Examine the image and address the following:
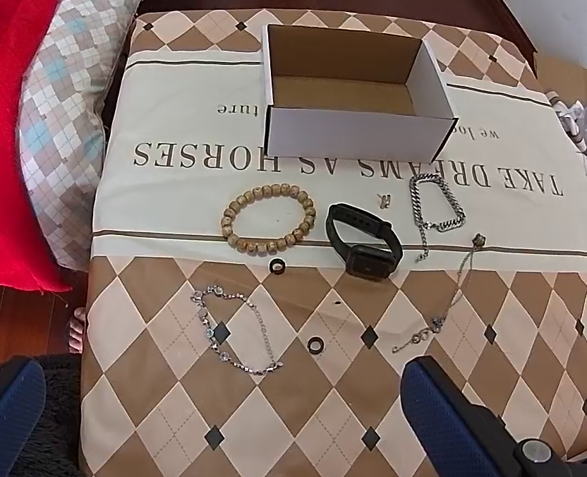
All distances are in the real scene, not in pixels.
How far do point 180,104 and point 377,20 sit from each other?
1.021 feet

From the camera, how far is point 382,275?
0.363 m

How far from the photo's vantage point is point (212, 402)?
31.0 cm

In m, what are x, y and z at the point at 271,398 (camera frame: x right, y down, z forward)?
(-0.014, 0.123, 0.317)

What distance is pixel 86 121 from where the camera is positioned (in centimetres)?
43.4

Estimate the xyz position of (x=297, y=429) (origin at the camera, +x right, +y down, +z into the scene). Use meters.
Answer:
(0.007, 0.145, 0.309)

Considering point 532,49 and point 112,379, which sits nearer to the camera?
point 112,379

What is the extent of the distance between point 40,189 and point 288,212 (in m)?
0.280

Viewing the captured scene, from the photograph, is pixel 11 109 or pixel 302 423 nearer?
pixel 302 423

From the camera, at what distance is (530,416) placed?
0.332 meters

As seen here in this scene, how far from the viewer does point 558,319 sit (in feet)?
1.241

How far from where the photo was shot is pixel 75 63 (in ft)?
1.442

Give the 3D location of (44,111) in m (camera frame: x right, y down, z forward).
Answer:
(-0.265, -0.139, 0.396)

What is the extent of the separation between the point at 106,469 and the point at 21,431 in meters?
0.245

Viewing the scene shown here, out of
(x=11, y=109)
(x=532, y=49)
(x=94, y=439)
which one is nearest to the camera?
(x=94, y=439)

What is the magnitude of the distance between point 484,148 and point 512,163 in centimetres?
4.0

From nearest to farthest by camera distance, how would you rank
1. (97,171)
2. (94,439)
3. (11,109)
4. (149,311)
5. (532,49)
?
1. (94,439)
2. (149,311)
3. (11,109)
4. (97,171)
5. (532,49)

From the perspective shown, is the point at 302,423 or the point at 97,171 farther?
the point at 97,171

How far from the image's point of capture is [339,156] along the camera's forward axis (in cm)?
42.1

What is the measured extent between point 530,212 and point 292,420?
13.08 inches

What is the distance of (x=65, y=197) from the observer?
43.9 cm

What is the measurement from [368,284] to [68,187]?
0.334 meters

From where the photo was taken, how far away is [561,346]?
36.6cm
